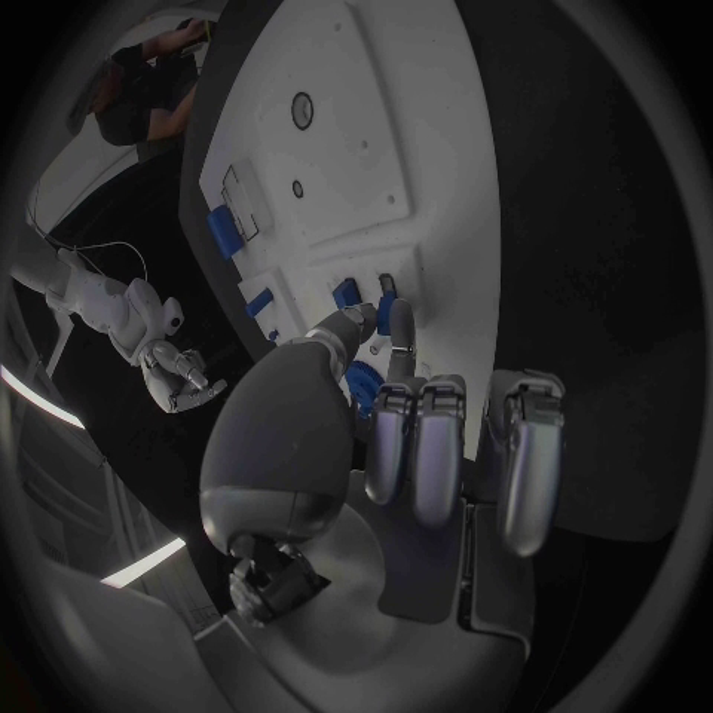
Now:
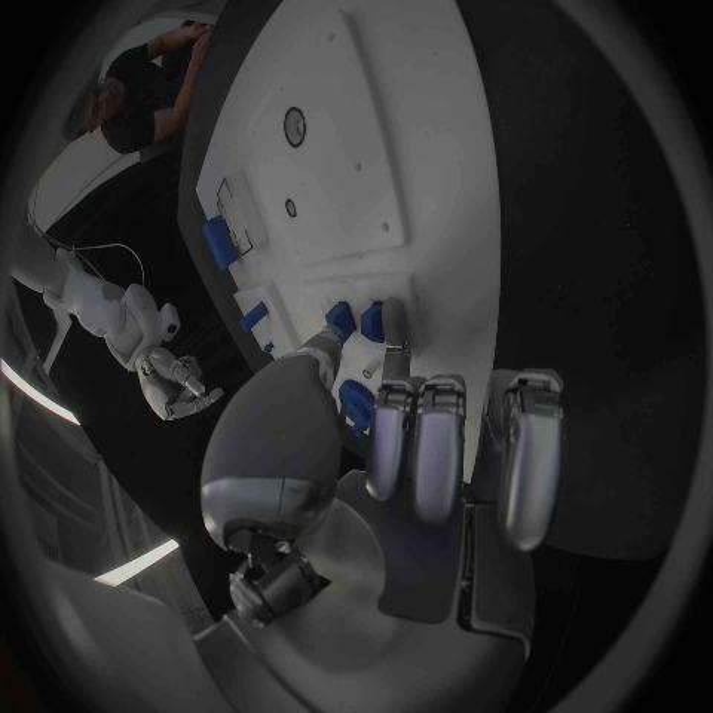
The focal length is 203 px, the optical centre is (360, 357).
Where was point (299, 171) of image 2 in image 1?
[306, 153]
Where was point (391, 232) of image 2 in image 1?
[396, 204]
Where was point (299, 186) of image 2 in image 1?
[306, 167]
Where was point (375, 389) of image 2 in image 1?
[381, 370]
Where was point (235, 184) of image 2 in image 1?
[241, 170]
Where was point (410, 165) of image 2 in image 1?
[413, 142]
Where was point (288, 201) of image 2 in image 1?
[295, 182]
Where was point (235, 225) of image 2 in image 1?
[240, 211]
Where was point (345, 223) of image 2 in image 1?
[352, 199]
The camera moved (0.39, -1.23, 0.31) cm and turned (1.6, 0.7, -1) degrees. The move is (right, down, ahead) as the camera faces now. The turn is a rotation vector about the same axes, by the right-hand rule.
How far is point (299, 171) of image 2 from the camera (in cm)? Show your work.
Match in image 1: (306, 153)
Lens distortion: too large to triangulate
Estimated depth ≈ 11.3 cm
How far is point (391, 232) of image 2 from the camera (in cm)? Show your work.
Match in image 1: (396, 204)
Lens distortion: too large to triangulate
Estimated depth ≈ 10.4 cm
